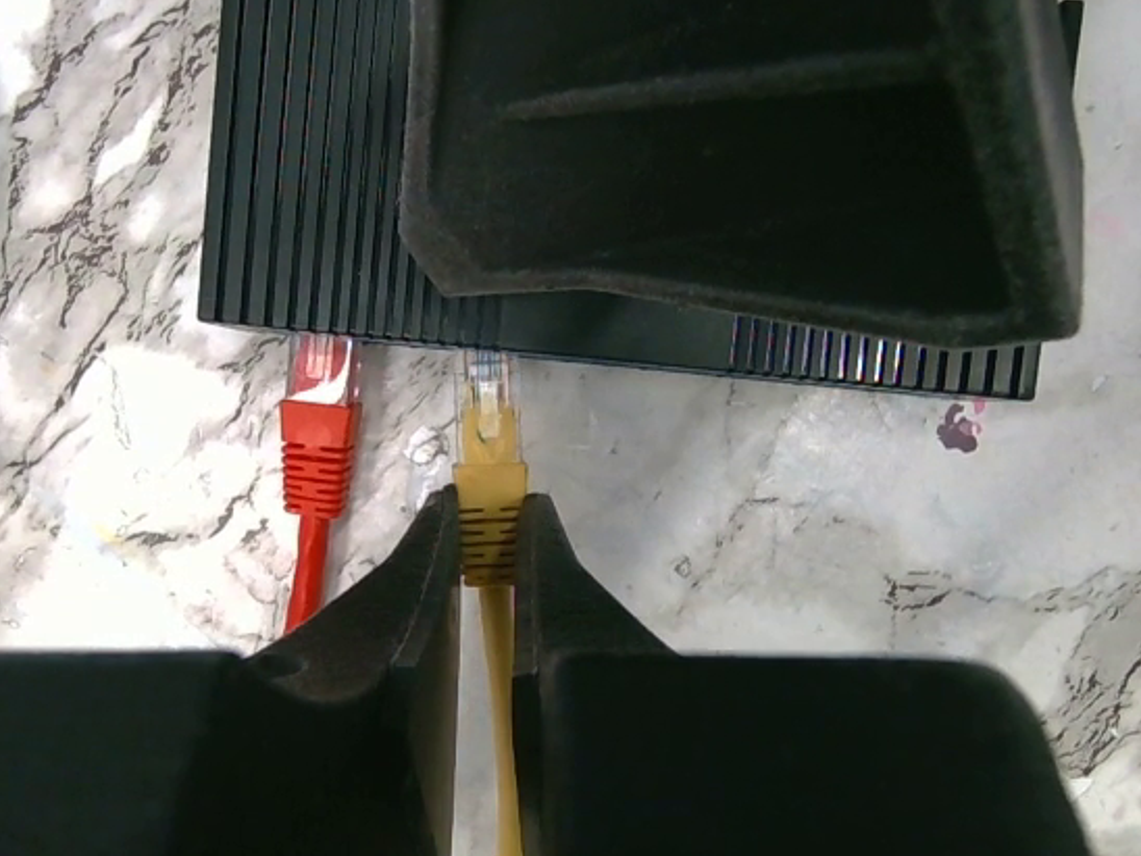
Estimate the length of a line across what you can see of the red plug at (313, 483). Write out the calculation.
Actual size ~ 1.2 cm
Edge pixels: (284, 483), (348, 483)
Size in pixels = 348 - 284 = 64 px
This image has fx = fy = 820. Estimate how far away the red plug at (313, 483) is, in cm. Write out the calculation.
Distance = focal length * actual size / size in pixels = 820 * 1.2 / 64 = 15.4 cm
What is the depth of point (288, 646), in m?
0.081
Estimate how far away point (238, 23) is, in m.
0.132
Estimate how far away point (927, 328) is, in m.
0.064
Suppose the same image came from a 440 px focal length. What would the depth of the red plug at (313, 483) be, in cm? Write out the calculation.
Distance = focal length * actual size / size in pixels = 440 * 1.2 / 64 = 8.2 cm
